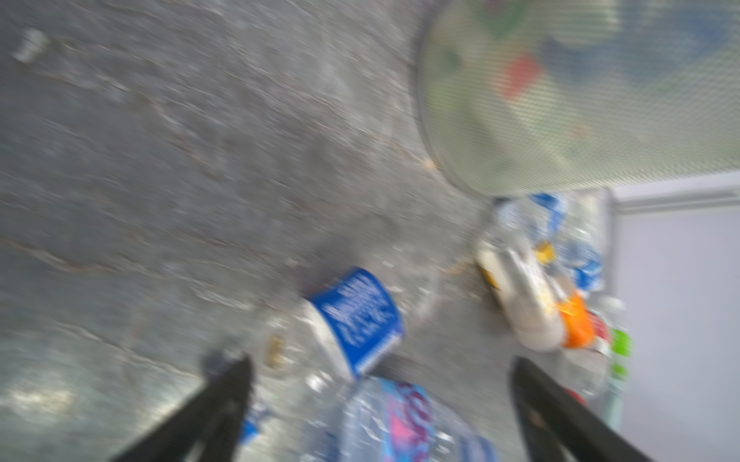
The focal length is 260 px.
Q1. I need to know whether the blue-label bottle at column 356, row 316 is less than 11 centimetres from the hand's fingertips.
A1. yep

